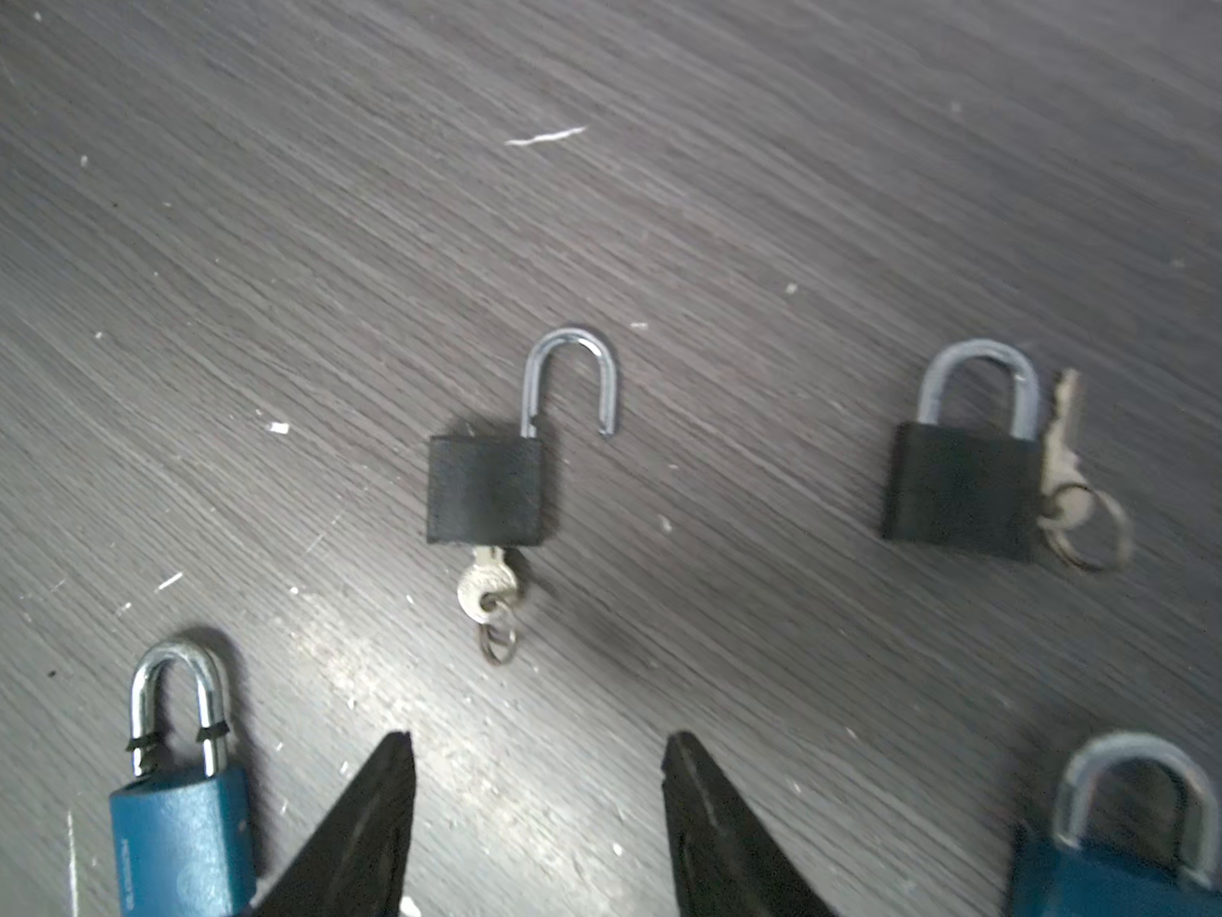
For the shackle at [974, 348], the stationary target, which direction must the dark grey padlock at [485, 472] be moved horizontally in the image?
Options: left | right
right

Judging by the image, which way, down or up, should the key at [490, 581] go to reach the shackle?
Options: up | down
up

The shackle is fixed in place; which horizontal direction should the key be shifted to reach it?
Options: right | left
right

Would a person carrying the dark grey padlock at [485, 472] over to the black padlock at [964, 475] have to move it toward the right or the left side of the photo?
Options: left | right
right

